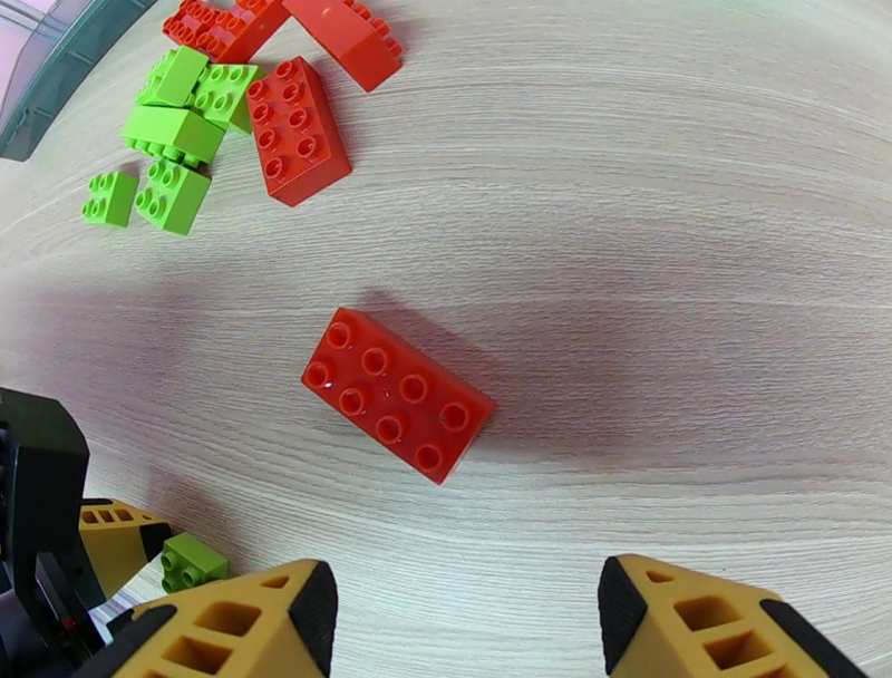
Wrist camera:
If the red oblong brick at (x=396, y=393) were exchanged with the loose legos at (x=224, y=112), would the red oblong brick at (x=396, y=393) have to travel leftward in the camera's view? Yes.
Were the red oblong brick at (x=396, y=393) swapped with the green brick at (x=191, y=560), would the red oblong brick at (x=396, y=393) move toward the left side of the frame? Yes.
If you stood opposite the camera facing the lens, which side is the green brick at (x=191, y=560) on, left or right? Right.
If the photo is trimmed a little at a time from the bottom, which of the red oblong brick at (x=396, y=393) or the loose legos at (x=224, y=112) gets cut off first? The red oblong brick.
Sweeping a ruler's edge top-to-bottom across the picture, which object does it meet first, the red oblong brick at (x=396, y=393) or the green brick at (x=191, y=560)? The red oblong brick.
